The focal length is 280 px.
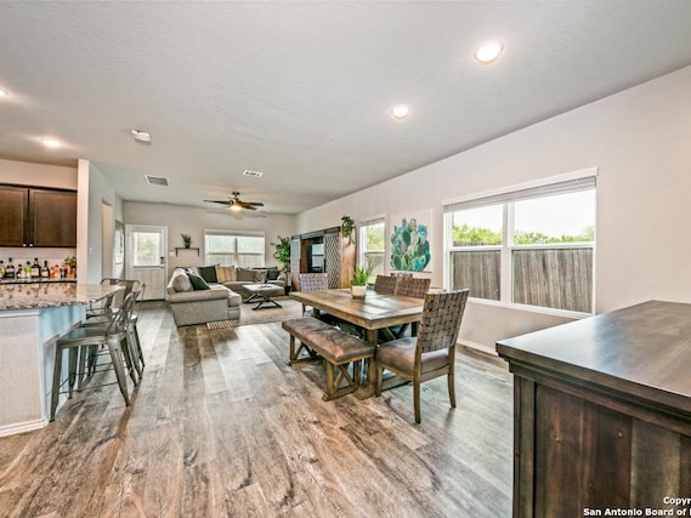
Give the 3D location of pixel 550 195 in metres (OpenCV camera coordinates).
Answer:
(2.14, -0.66, 2.83)

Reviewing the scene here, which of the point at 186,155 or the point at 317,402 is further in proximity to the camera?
the point at 186,155

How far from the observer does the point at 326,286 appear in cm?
404

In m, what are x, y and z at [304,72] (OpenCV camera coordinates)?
(-0.31, -1.43, 2.11)

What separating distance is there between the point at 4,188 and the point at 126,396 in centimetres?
410

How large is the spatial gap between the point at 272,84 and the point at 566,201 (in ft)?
9.82

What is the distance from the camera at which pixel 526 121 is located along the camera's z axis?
2.86 metres

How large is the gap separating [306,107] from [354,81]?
23.1 inches

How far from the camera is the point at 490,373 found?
284 centimetres

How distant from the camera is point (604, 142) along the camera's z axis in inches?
94.7

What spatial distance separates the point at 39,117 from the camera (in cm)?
288

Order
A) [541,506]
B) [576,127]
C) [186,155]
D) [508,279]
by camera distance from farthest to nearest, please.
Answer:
1. [186,155]
2. [508,279]
3. [576,127]
4. [541,506]

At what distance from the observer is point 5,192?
13.2 feet

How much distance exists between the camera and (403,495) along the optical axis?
1424mm

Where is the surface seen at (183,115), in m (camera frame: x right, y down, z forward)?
(-1.61, -1.43, 2.79)

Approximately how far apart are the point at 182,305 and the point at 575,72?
573 centimetres

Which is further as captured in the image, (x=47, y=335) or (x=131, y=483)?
(x=47, y=335)

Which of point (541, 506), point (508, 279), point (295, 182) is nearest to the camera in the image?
point (541, 506)

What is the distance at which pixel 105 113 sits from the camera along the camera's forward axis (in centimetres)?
278

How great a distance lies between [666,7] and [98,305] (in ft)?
20.5

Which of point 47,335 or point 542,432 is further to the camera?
point 47,335

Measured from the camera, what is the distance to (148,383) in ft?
8.78

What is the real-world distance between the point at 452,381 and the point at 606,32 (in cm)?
258
